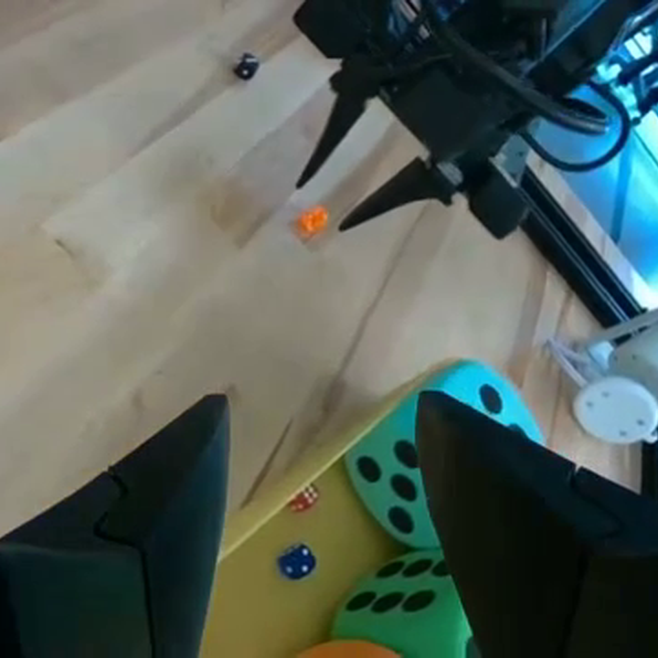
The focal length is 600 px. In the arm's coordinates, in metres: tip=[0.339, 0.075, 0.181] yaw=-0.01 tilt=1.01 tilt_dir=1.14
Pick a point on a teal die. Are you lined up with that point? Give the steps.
Teal die: at (382, 456)
Where the gripper would land, going straight down: (49, 568)
Gap right in the picture: about 0.158 m
Gap up in the picture: about 0.068 m
Picture right, in the arm's axes = (cos(yaw), sin(yaw)) = (cos(-0.01), sin(-0.01)) = (1.000, -0.010)
Picture up, in the arm's axes = (-sin(yaw), cos(yaw)) = (0.010, 1.000)
Move = gap right * picture right + gap up * picture up = 0.158 * (1.000, -0.010) + 0.068 * (0.010, 1.000) = (0.159, 0.066) m
New position = tip + move = (0.339, 0.075) + (0.159, 0.066) = (0.498, 0.141) m
Distance to move = sqrt(0.159^2 + 0.066^2) = 0.172 m
Lined up (within 0.02 m)? 0.172 >= 0.02, so no
